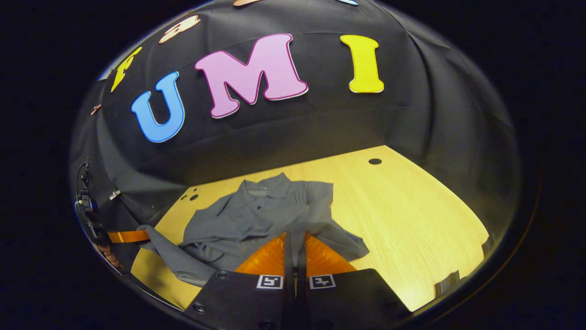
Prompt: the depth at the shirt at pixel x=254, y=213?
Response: 40.8 centimetres.

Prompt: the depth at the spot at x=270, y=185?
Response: 53.7 centimetres.

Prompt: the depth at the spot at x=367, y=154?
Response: 58.6 centimetres.

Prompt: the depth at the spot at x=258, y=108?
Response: 47.6 centimetres.

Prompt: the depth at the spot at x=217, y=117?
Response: 47.6 centimetres.

